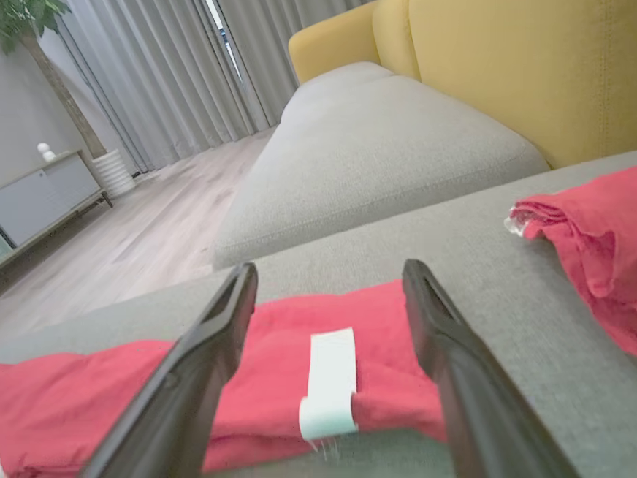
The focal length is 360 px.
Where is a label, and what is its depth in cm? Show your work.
Location: (329, 368)
Edge pixels: (308, 384), (357, 384)
Size in pixels = 357 − 308 = 49 px
Physical size ≈ 2.5 cm
Depth = focal length × physical size / size in pixels = 360 × 2.5 / 49 = 18.4 cm
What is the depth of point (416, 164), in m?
0.553
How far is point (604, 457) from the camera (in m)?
0.139
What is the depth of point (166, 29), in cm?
317.3
